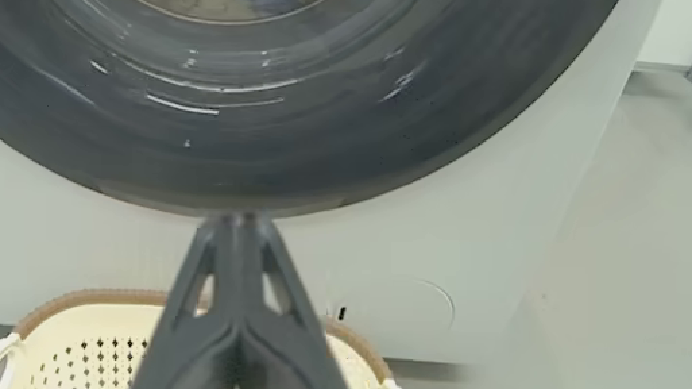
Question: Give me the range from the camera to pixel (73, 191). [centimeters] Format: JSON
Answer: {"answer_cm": 51}

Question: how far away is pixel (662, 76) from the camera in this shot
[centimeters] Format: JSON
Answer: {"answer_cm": 141}

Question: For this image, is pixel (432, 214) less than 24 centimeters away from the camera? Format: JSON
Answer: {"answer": false}

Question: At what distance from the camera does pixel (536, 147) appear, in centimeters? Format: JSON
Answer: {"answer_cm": 52}

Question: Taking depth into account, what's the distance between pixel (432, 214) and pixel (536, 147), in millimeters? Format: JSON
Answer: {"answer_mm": 94}

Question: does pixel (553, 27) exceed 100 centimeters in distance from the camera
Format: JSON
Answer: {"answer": false}

